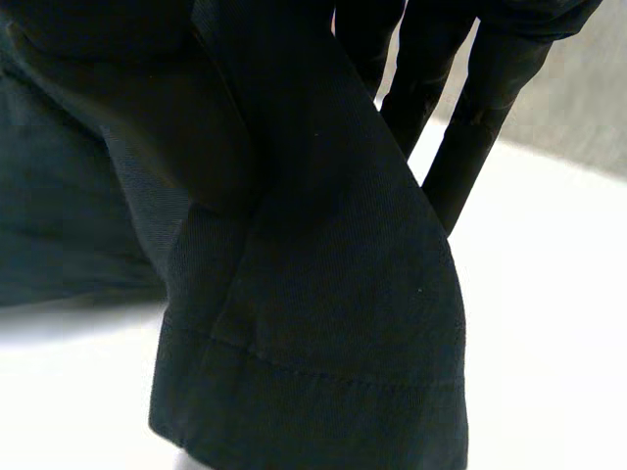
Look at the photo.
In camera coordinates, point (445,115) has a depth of 657mm.
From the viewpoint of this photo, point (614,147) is 607mm away.
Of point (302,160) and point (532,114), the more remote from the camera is point (532,114).
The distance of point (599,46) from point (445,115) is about 223mm.
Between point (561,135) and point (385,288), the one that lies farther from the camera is point (561,135).
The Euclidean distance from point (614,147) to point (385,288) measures 715mm.
